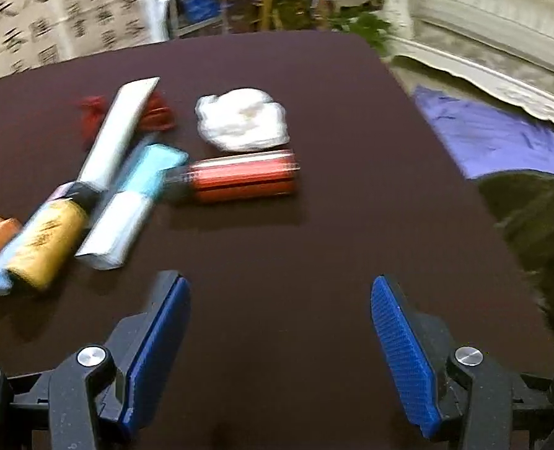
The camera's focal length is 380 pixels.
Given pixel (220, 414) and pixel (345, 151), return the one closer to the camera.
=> pixel (220, 414)
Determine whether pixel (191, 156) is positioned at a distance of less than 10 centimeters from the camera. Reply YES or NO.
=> NO
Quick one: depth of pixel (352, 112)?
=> roughly 26.7 centimeters
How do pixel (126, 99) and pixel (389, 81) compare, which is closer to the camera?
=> pixel (126, 99)
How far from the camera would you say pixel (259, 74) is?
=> roughly 31.7 centimeters
